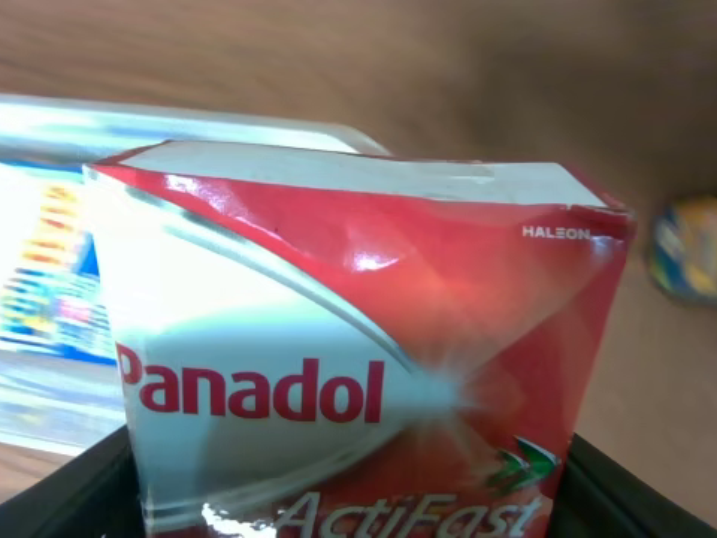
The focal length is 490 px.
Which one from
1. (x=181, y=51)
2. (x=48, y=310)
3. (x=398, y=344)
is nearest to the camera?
(x=398, y=344)

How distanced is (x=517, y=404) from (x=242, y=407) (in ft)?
0.12

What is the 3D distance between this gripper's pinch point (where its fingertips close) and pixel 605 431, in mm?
216

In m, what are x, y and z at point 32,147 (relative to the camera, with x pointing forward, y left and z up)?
(0.290, 0.200, 0.075)

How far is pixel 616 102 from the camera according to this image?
0.842ft

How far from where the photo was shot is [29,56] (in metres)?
0.29

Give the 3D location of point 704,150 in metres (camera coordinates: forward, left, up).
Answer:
(0.252, -0.179, 0.061)

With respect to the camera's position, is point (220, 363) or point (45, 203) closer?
point (220, 363)

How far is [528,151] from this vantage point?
0.858 feet

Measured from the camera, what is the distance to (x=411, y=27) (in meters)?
0.27

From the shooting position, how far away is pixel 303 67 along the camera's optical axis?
27.4cm

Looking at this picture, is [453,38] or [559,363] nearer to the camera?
[559,363]

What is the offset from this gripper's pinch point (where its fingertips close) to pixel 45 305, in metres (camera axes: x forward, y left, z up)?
(0.154, 0.162, 0.015)

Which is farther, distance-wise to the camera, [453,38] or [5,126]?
[5,126]

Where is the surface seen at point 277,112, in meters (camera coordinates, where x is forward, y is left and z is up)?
(0.276, 0.047, 0.089)

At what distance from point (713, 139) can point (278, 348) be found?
28.2cm

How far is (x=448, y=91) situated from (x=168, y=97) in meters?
0.16

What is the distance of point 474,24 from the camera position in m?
0.26

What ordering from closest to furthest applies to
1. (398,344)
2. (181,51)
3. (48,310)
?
(398,344), (48,310), (181,51)

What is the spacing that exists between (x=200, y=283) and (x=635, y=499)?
61 millimetres

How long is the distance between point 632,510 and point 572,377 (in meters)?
0.02

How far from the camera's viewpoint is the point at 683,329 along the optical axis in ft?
0.83

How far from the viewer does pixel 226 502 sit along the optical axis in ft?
0.22

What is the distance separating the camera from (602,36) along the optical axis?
25.7 cm

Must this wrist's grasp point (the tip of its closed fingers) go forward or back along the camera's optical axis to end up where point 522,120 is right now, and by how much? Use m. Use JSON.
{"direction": "forward", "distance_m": 0.167}

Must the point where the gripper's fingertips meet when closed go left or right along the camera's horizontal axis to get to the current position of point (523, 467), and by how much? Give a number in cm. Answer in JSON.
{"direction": "right", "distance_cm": 2.6}
